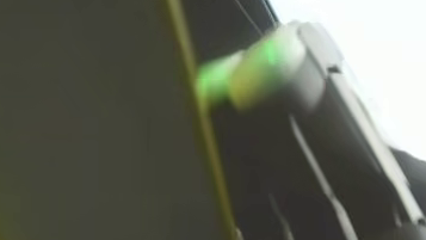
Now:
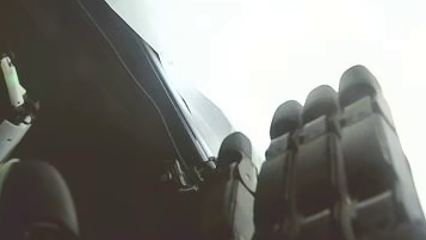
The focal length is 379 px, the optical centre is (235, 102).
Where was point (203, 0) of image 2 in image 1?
out of view
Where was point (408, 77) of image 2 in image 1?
out of view
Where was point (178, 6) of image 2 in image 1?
out of view
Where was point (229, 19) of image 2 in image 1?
out of view
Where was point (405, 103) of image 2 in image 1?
out of view
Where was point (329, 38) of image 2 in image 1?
out of view
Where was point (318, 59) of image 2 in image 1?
out of view
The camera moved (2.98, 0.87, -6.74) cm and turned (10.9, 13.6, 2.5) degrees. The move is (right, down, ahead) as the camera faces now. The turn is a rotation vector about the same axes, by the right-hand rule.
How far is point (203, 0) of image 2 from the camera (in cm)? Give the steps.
Match in image 1: out of view, so can't triangulate
Depth: about 37.2 cm
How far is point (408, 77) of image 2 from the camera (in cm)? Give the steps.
Match in image 1: out of view, so can't triangulate
Depth: about 32.2 cm
